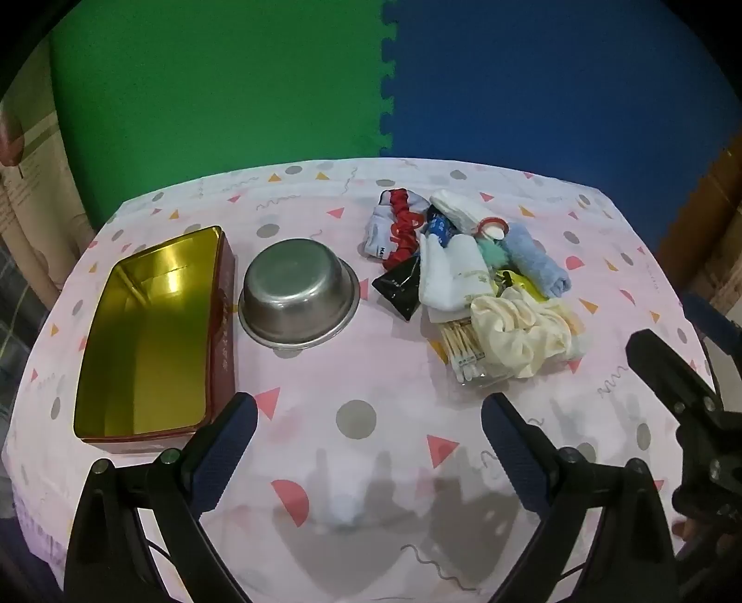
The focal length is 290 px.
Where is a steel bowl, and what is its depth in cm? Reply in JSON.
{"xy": [300, 296], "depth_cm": 24.3}
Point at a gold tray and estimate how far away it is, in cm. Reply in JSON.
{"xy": [158, 361], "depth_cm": 24.1}
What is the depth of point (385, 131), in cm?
45.4
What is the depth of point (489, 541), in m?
0.155
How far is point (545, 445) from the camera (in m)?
0.068
